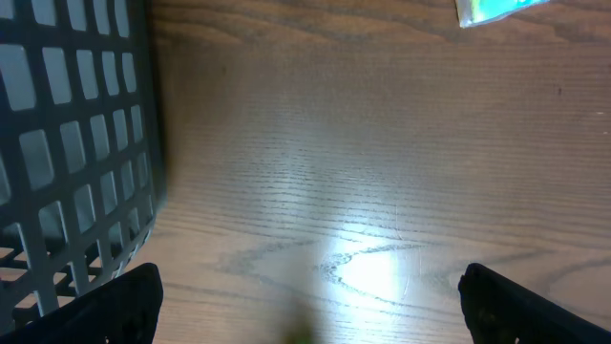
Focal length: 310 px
camera-to-point (x=79, y=159) distance (mm): 167
camera-to-point (x=426, y=105) distance (mm): 255
camera-to-point (x=580, y=81) distance (mm): 238
camera-to-point (x=37, y=328) distance (mm): 60
camera-to-point (x=425, y=69) distance (mm): 246
